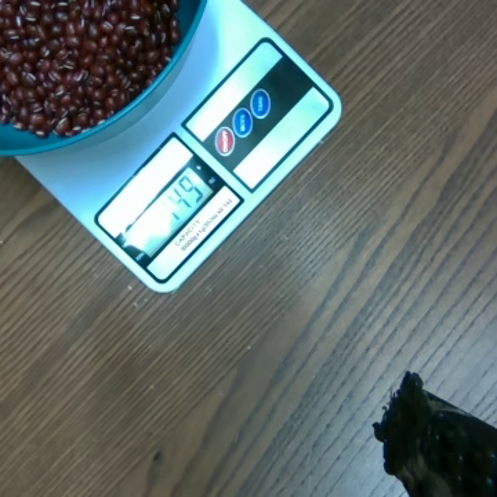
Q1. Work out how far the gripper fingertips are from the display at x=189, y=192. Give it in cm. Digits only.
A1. 17.2

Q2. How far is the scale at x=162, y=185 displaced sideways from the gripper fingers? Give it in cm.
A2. left 1.2

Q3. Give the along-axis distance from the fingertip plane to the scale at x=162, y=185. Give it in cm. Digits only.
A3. 17.4

